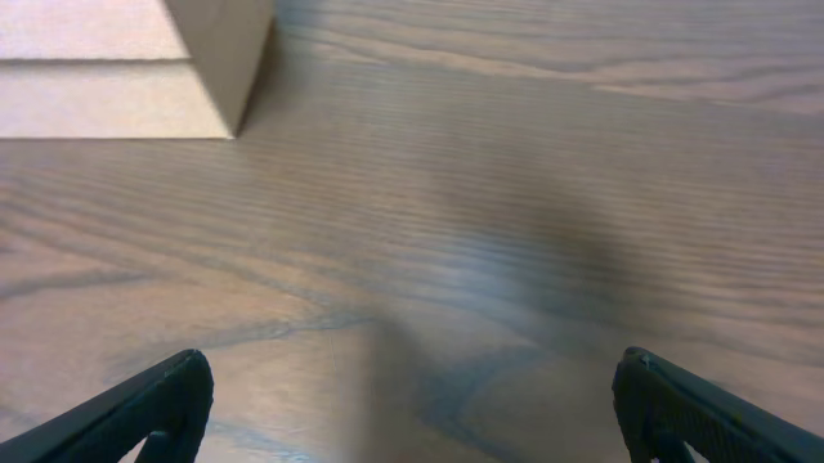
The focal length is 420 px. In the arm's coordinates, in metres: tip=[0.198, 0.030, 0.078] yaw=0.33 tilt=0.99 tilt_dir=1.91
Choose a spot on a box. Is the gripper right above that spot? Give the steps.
Box: pixel (124, 68)
Going straight down, the gripper lands at: (412, 431)
Error right in the picture ≈ -0.143 m
Error up in the picture ≈ 0.156 m
Picture right, in the arm's axes = (cos(yaw), sin(yaw)) = (cos(0.33), sin(0.33)) = (0.946, 0.324)
Picture up, in the arm's axes = (-sin(yaw), cos(yaw)) = (-0.324, 0.946)
Move = error right · picture right + error up · picture up = -0.143 · (0.946, 0.324) + 0.156 · (-0.324, 0.946) = (-0.186, 0.101) m
Target = tip + move = (0.198, 0.030) + (-0.186, 0.101) = (0.012, 0.131) m
Length of the move = √((-0.186)² + 0.101²) = 0.212 m
Lined up (within 0.02 m)? 0.212 ≥ 0.02, so no
